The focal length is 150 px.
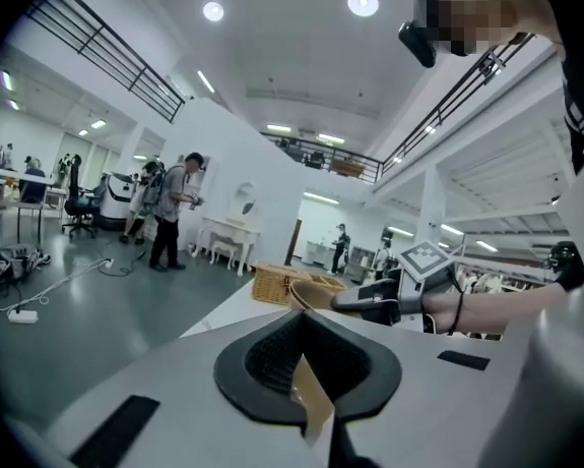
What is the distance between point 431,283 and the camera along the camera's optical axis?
6.22 inches

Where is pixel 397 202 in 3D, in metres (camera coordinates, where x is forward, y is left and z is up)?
(3.925, -3.104, 0.919)

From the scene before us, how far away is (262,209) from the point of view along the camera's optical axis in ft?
9.23

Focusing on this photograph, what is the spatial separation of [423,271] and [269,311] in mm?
364

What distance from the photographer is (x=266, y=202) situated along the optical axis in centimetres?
281.4

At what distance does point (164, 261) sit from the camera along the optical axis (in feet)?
6.21

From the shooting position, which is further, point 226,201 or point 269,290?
point 226,201

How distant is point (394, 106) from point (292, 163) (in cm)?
455.8

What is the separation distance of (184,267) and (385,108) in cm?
736.2

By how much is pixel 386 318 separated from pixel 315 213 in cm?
526.8

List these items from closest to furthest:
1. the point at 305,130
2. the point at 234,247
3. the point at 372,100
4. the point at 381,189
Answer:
the point at 234,247
the point at 381,189
the point at 372,100
the point at 305,130

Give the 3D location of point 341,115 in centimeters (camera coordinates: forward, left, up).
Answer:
(535.5, -205.0, 502.3)

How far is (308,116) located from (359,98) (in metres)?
2.50

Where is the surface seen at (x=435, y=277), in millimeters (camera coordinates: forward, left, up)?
(153, -189, -58)

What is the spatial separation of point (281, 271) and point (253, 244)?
2.35 meters

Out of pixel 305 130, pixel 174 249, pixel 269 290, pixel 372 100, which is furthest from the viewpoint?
pixel 305 130

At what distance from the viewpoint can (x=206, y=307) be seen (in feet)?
4.47

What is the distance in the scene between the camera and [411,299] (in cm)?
14.8

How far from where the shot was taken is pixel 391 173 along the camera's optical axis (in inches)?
112.81

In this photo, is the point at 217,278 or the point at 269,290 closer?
the point at 269,290

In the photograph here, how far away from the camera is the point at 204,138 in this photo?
2923mm

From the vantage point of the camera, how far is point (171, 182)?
1494mm
